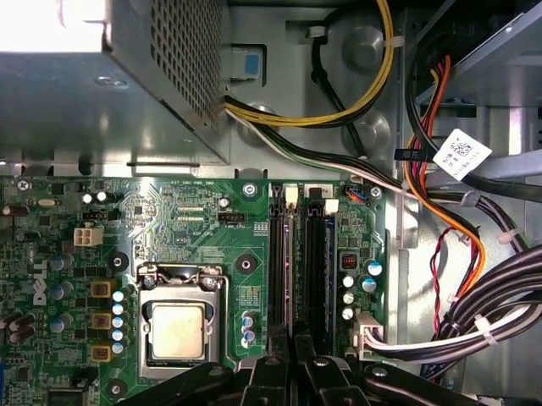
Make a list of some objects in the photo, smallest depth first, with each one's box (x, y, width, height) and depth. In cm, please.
- black cable bundle: [373, 245, 169, 134]; 13.0 cm
- black cable bundle: [429, 190, 100, 64]; 16.2 cm
- yellow and black cable: [225, 0, 170, 127]; 16.6 cm
- green motherboard: [0, 177, 385, 229]; 18.8 cm

